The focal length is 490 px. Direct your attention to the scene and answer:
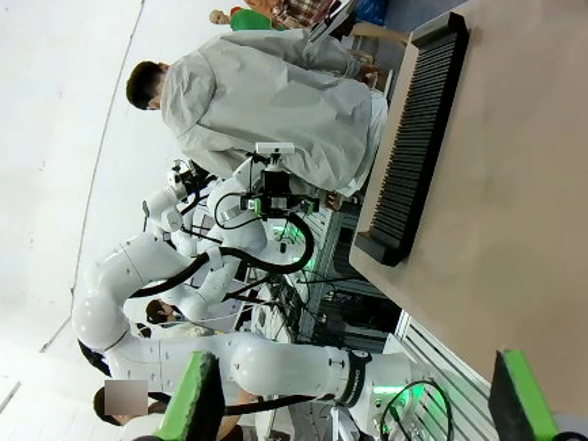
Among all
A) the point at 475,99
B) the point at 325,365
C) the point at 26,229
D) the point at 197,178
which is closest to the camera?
the point at 475,99

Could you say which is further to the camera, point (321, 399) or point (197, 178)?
point (197, 178)

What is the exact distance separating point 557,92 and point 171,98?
1277 mm

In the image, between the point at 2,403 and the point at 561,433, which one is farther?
the point at 2,403

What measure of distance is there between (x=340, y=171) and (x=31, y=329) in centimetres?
411.5

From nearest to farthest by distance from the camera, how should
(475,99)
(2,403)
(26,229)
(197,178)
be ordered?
(475,99) < (197,178) < (2,403) < (26,229)

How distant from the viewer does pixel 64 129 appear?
4547 mm

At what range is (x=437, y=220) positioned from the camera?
0.79 meters

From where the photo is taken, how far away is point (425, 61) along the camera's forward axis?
3.098 ft

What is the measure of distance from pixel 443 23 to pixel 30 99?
15.425ft

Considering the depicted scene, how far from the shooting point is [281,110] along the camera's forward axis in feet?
5.24

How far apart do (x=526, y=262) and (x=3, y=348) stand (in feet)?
14.95

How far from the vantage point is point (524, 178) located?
0.58 metres

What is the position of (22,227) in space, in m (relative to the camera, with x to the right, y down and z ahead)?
(-2.879, 0.072, 4.641)

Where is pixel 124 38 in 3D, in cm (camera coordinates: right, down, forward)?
(-172.8, -180.4, 448.8)

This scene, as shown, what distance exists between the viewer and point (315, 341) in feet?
7.74

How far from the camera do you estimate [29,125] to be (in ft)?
14.56

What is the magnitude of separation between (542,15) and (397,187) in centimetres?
44.0

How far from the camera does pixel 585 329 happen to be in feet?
1.37

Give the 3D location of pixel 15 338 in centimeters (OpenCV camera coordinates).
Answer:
(-269.5, 111.8, 409.9)

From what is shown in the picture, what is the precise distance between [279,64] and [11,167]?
409.8 cm

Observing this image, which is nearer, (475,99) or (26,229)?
(475,99)

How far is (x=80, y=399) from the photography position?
140.45 inches
